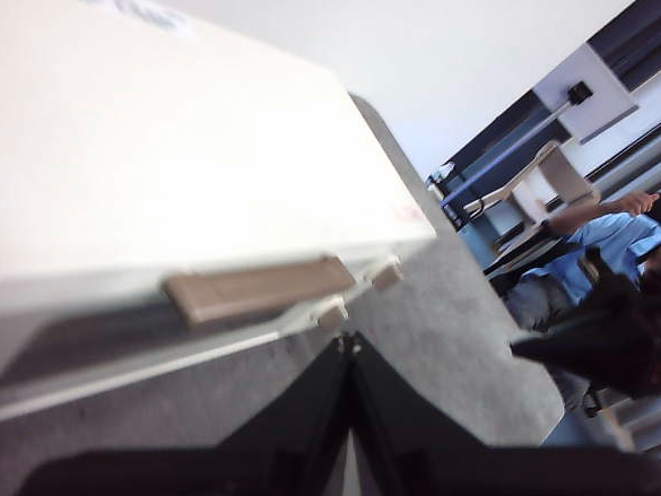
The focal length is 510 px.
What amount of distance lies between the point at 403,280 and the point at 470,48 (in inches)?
27.93

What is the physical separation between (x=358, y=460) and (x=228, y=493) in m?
0.073

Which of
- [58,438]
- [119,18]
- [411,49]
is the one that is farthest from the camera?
[411,49]

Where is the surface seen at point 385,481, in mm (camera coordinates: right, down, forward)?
(8, 36, 79)

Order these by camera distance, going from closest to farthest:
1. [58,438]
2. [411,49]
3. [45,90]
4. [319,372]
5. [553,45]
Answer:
[319,372] < [45,90] < [58,438] < [411,49] < [553,45]

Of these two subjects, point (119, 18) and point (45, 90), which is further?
point (119, 18)

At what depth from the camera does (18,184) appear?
20.3 cm

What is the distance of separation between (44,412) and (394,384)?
341 millimetres

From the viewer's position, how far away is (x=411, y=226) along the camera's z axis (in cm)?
42.6

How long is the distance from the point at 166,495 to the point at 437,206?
42.03 inches

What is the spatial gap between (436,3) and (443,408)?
770 millimetres

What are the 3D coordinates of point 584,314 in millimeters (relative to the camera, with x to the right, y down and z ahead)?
(180, 47, 360)

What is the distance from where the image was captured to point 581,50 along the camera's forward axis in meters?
1.630

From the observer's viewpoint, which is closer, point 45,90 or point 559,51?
point 45,90

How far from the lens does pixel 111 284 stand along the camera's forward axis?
223 millimetres

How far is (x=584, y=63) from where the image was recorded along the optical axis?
5.385 ft

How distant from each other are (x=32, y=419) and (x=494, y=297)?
836mm

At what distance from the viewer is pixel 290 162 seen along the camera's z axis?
35.1 cm

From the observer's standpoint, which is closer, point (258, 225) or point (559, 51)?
point (258, 225)

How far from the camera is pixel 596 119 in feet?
5.544

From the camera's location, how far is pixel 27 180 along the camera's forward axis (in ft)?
0.677

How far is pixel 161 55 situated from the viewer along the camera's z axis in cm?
32.1

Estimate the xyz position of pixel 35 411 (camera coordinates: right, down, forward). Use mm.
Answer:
(-198, 110, 354)
